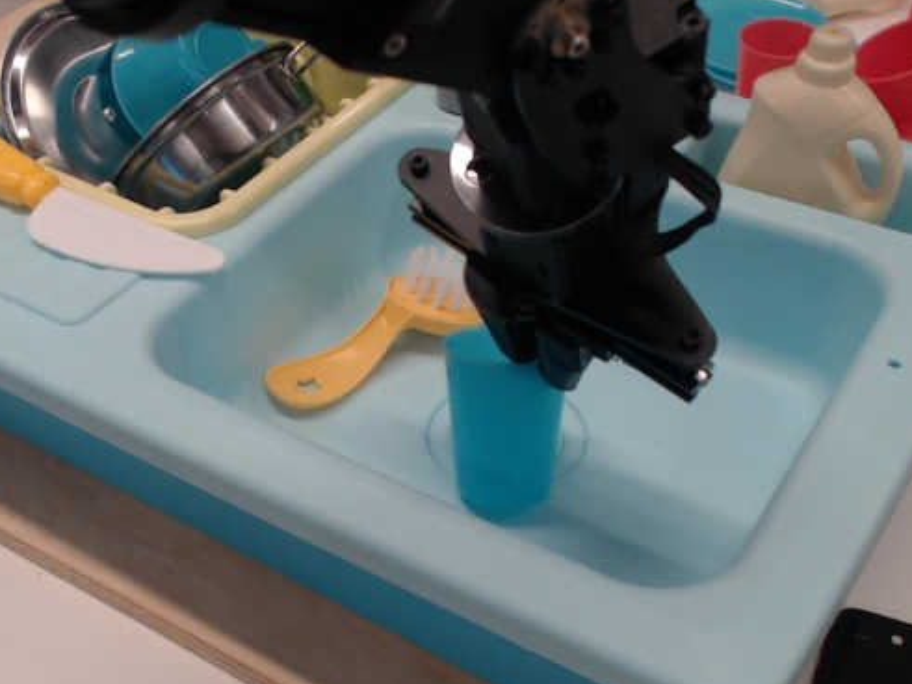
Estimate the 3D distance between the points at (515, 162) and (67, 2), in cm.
11.2
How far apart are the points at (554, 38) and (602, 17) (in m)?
0.010
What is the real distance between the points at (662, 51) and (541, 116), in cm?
3.6
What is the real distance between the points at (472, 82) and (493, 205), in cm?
6.6
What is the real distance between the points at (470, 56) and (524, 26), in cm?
1.0
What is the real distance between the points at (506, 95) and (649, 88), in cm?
3.3
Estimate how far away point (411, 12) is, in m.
0.170
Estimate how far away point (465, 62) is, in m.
0.184
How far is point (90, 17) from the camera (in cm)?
15.0
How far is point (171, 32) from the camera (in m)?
0.142
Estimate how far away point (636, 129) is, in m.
0.227
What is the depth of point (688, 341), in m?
0.287
